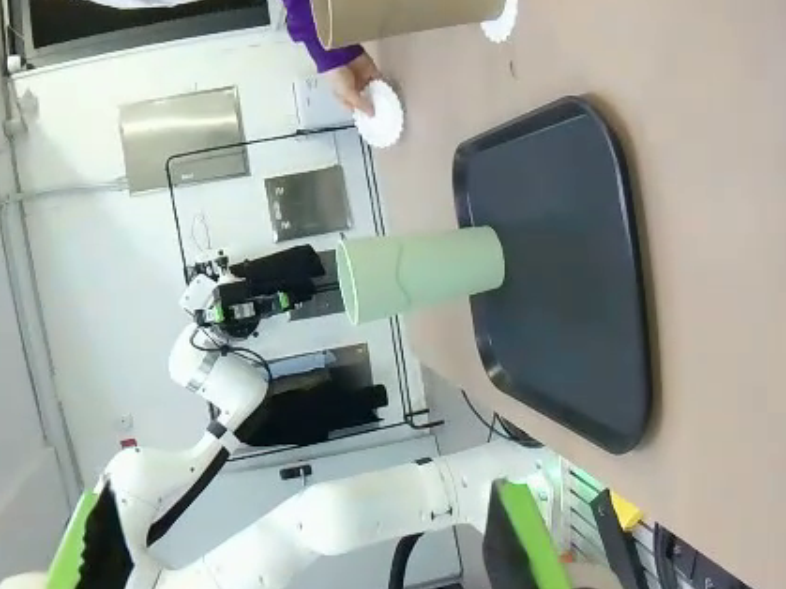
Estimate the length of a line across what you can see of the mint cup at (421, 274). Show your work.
True size ≈ 6.7 cm
Endpoints: (414, 236), (428, 304)
Size in pixels = √((428 - 414)² + (304 - 236)²) = 69 px
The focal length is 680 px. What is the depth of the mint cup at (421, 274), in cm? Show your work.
Distance from the camera = focal length × true size / size in pixels = 680 × 6.7 / 69 = 66.0 cm
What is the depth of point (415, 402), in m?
4.521
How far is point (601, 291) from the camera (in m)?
0.467
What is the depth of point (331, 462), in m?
4.537
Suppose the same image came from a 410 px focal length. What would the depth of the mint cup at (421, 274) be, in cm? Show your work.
Distance from the camera = focal length × true size / size in pixels = 410 × 6.7 / 69 = 39.8 cm
